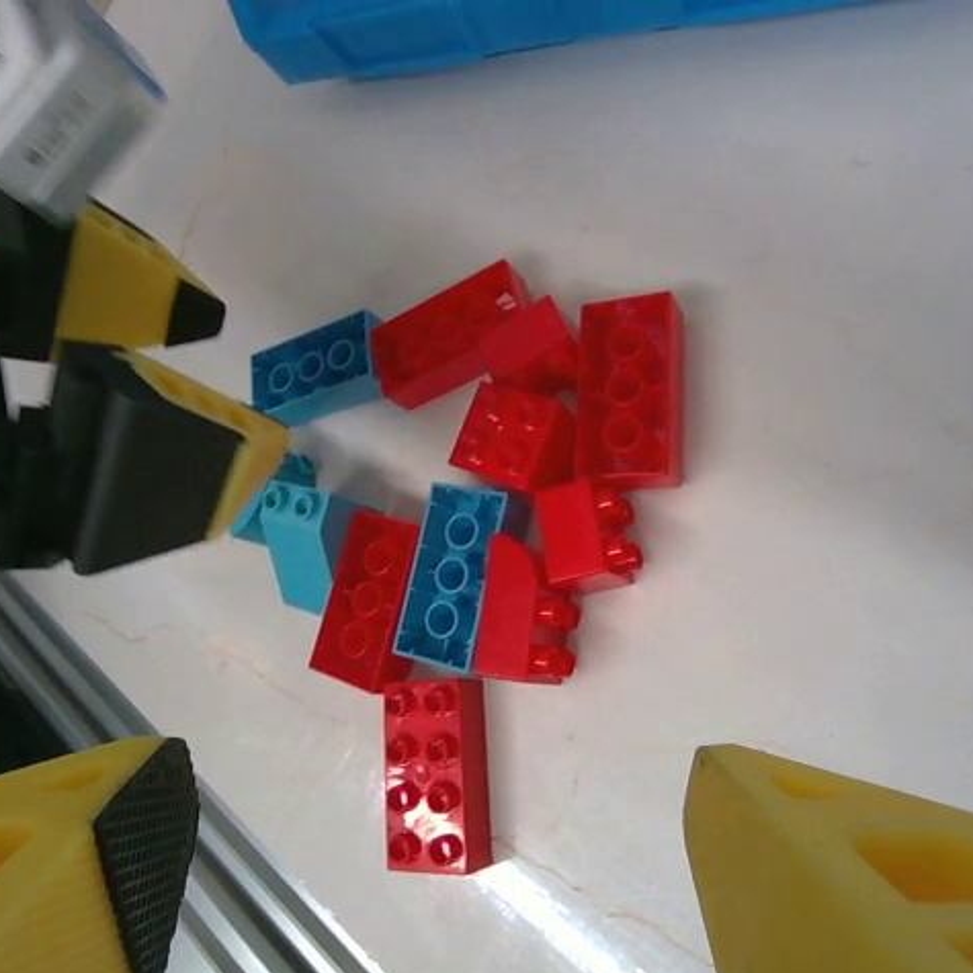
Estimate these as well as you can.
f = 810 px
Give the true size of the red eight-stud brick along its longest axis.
0.063 meters
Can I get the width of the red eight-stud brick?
0.035 meters
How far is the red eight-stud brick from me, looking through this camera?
0.276 meters
